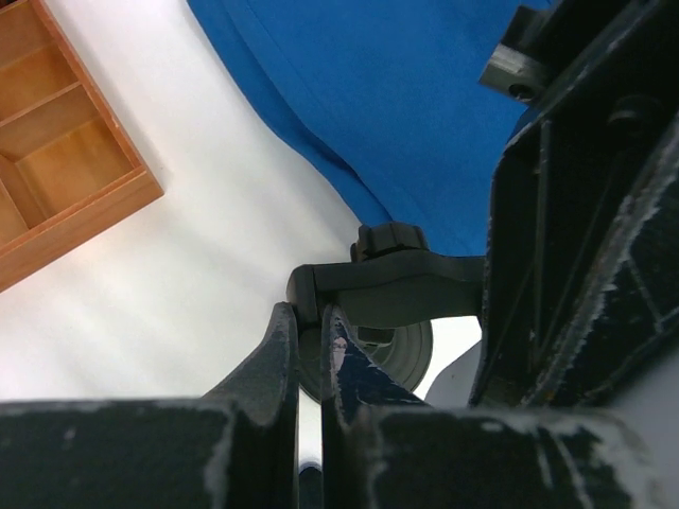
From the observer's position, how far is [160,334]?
34.3 centimetres

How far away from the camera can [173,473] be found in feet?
0.10

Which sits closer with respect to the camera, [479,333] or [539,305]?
[539,305]

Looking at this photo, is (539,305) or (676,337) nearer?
(676,337)

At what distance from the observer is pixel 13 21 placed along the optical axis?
34.3 cm

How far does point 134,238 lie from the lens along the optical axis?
1.167 feet

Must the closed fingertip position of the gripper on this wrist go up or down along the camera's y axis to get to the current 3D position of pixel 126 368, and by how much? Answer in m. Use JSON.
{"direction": "down", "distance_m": 0.067}

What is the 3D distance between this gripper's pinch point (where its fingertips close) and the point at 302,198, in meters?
0.24

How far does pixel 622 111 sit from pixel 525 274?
4.0 centimetres

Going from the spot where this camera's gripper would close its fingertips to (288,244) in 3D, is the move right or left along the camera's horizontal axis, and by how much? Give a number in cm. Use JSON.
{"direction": "left", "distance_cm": 3.3}

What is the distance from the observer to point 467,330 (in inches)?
14.42

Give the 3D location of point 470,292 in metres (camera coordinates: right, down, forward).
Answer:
(0.043, 0.012, 0.152)

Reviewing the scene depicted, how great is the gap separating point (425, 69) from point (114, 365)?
0.34 metres

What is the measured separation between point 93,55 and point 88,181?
0.12 metres

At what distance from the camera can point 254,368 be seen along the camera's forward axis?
0.298ft

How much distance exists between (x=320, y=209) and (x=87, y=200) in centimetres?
17.3

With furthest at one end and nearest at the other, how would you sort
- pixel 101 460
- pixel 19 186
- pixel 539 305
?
pixel 19 186 > pixel 539 305 > pixel 101 460

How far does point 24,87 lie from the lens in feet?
1.21

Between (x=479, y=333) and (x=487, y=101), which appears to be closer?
(x=479, y=333)

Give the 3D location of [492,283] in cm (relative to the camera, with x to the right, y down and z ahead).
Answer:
(3.6, 0.7, 10.8)

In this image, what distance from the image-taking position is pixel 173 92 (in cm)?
38.4

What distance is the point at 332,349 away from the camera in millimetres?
102

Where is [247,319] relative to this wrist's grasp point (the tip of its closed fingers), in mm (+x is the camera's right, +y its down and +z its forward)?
(-63, 31, 202)

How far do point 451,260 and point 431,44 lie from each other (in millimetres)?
299

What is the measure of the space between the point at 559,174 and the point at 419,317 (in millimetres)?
81

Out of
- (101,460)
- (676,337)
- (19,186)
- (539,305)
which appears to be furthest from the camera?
(19,186)

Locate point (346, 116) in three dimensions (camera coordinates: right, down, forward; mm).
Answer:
(5, -111, 369)
